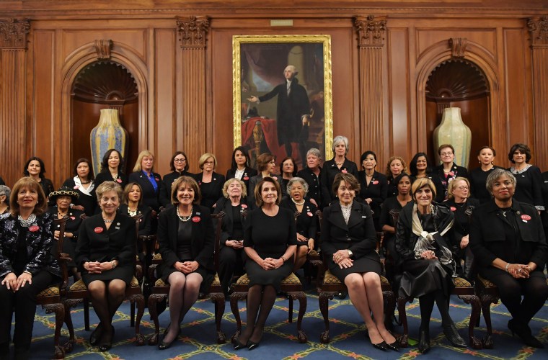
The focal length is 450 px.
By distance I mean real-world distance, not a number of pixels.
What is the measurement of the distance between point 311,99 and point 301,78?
370 millimetres

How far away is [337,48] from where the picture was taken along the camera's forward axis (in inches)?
295

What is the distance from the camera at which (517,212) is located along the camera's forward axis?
371 cm

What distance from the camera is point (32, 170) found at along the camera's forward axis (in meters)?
5.74

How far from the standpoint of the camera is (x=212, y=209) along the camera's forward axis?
559cm

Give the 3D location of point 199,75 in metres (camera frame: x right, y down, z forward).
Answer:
(-1.23, -1.71, 7.41)

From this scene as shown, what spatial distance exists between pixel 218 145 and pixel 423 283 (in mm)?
4638

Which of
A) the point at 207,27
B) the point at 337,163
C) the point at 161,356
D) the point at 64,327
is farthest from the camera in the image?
the point at 207,27

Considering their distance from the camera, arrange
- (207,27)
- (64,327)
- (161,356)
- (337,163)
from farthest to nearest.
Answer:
(207,27) → (337,163) → (64,327) → (161,356)

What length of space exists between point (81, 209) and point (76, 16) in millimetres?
3956

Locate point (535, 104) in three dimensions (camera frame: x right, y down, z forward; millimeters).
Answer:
(4341, -1251, 7488)

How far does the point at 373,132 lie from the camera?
24.3ft

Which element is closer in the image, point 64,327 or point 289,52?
point 64,327

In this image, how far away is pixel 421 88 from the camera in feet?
24.6

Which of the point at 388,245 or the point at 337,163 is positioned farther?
the point at 337,163

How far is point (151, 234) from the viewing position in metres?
5.32

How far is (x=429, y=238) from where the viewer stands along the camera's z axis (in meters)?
3.75

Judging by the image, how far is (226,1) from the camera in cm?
740

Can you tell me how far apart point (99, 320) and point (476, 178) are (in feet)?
15.5

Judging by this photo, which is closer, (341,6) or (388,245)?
(388,245)

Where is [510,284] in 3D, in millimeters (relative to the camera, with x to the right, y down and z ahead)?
(1835, 807, 3494)

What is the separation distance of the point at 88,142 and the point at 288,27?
13.2 ft

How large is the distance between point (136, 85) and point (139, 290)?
4.94m
